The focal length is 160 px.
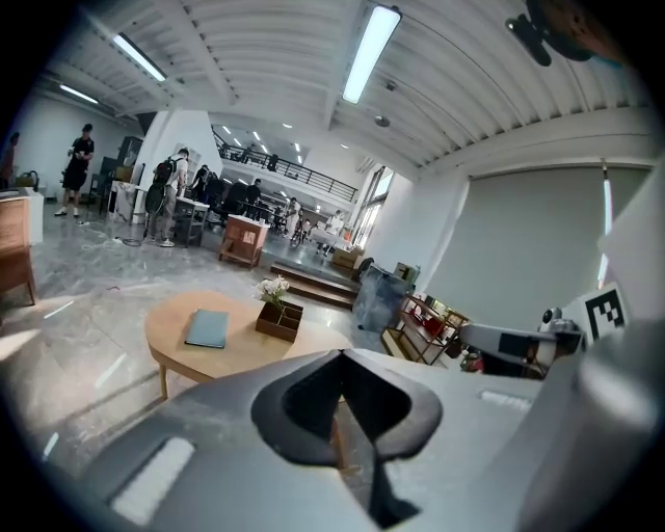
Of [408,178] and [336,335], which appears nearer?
[336,335]

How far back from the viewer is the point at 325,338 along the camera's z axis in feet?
2.619

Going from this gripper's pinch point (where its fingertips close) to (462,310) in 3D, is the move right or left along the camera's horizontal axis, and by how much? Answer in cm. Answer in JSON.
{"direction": "right", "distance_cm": 129.6}

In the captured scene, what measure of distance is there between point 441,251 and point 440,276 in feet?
1.048

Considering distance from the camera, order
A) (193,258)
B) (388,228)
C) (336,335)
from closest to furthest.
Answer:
(336,335)
(193,258)
(388,228)

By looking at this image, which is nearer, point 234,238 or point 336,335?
point 336,335

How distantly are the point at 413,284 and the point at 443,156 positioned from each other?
6.588 ft

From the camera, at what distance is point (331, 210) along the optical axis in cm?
467.5

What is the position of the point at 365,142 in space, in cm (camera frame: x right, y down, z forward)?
(47.5, -211.6, 214.3)

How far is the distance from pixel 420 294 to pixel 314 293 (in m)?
1.432

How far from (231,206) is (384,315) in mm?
3370

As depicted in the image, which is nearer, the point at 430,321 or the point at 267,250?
the point at 430,321

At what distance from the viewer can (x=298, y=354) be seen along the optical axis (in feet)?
2.019

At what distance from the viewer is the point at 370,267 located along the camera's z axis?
2.197 m

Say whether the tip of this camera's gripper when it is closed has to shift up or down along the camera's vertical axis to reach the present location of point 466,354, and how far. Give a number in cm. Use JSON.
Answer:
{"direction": "down", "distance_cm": 66.9}

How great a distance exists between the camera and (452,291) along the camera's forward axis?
1.521 metres

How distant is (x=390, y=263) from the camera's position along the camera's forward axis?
2643mm

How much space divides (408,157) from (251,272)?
10.556 ft

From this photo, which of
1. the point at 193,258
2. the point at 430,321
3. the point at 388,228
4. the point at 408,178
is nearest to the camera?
the point at 430,321

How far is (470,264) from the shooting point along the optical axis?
4.601ft

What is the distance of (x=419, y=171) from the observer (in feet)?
7.771

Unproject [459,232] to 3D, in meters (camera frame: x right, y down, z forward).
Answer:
(1.513, -0.479, 1.611)

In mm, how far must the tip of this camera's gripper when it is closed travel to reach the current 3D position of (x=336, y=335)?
816

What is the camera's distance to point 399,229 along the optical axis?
2664 millimetres

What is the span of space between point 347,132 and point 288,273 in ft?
8.215

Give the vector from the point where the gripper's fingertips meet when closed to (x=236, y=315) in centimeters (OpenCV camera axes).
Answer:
(-49.4, 16.2, 56.6)

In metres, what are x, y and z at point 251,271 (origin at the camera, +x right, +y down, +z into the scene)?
(-1.305, 0.009, 2.262)
